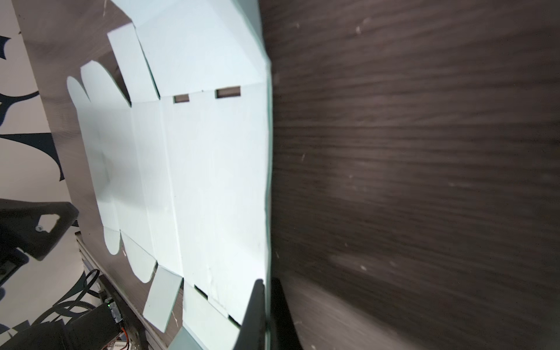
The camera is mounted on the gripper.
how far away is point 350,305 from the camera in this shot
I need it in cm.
Point 350,305 sits about 9.1 cm away.
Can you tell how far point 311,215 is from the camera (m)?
Roughly 0.093 m from the viewpoint.
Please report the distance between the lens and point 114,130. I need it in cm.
Point 114,130 sits about 19.1 cm away.
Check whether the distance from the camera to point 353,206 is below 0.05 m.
no
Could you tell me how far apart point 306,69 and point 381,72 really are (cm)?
approx 2.7 cm
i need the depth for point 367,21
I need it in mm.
Roughly 64 mm.
